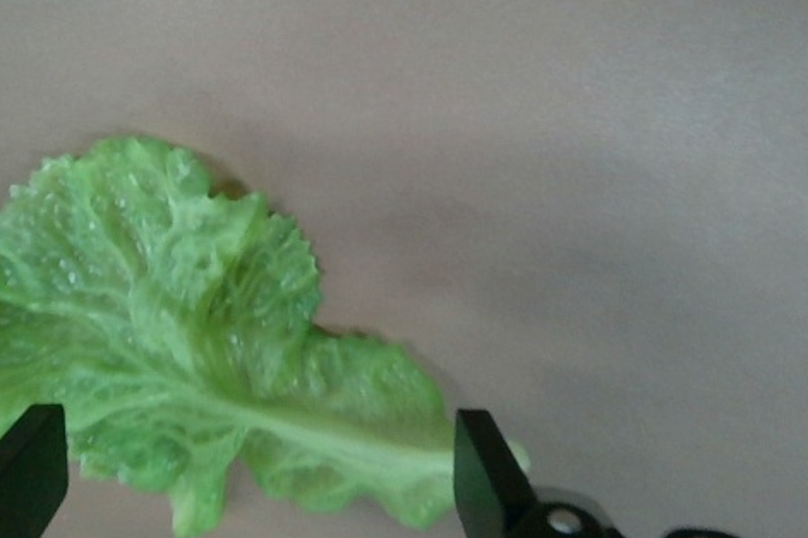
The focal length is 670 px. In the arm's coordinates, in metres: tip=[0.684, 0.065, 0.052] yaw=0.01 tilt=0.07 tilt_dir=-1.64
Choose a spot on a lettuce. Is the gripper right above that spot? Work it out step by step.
Lettuce: at (143, 300)
Where the gripper would land: (273, 355)
Offset right in the image ~ -0.037 m
Offset up in the image ~ 0.020 m
Image right, in the arm's axes = (cos(yaw), sin(yaw)) = (cos(0.01), sin(0.01)) = (1.000, 0.010)
Image up, in the arm's axes = (-sin(yaw), cos(yaw)) = (-0.010, 1.000)
Move = offset right * image right + offset up * image up = -0.037 * (1.000, 0.010) + 0.020 * (-0.010, 1.000) = (-0.037, 0.020) m
New position = tip + move = (0.684, 0.065) + (-0.037, 0.020) = (0.647, 0.085) m
Length of the move = sqrt((-0.037)**2 + 0.020**2) = 0.042 m
Lined up (within 0.02 m)? 0.042 >= 0.02, so no
